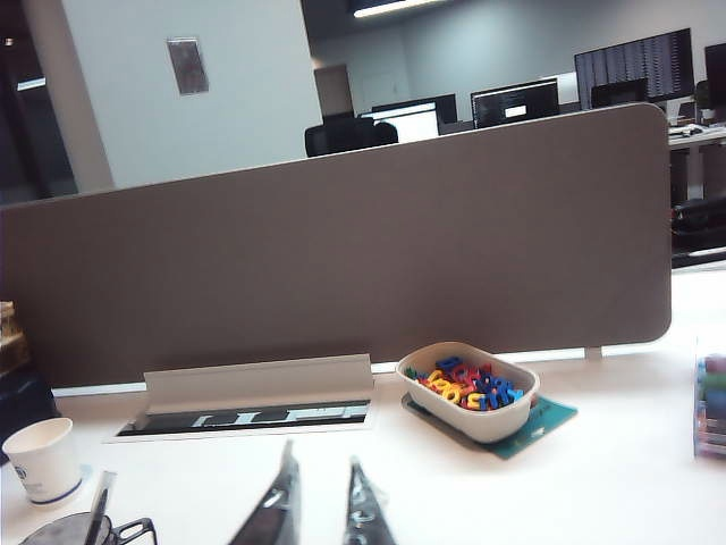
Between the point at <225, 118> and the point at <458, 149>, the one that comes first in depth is the point at <458, 149>.
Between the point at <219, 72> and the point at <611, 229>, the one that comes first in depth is the point at <611, 229>.
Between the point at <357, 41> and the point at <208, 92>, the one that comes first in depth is the point at <208, 92>.
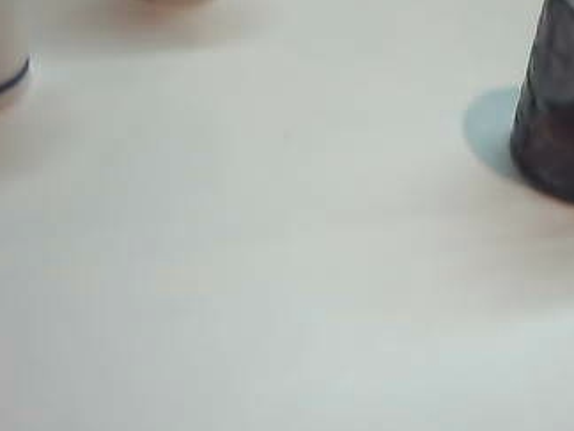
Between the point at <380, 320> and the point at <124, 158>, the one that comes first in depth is the point at <380, 320>.
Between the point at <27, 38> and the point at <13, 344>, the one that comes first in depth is the point at <13, 344>.
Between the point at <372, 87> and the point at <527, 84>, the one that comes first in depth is the point at <527, 84>.
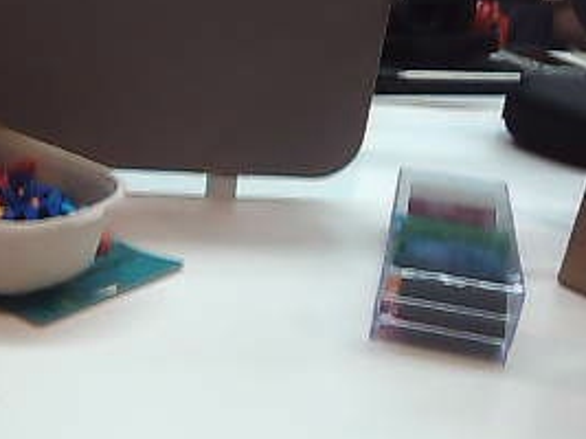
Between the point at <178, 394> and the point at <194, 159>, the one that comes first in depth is the point at <178, 394>.
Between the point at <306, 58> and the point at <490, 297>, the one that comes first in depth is the point at <490, 297>.
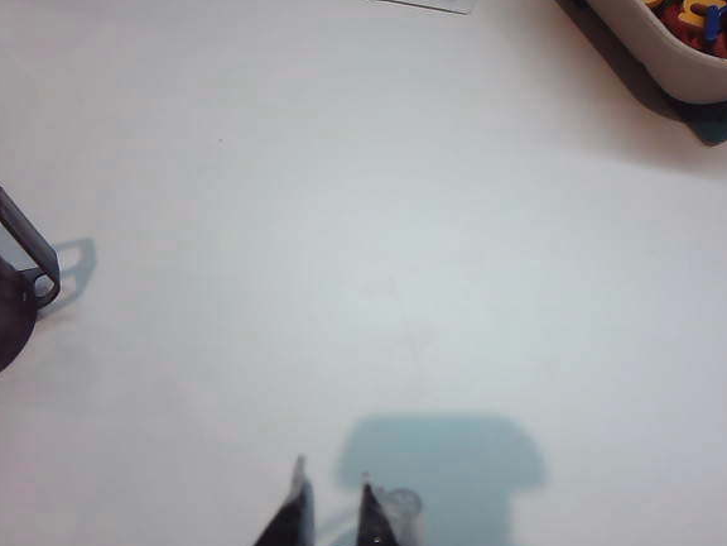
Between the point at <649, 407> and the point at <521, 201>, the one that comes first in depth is the point at <649, 407>.
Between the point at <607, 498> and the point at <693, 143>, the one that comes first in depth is the point at <607, 498>.
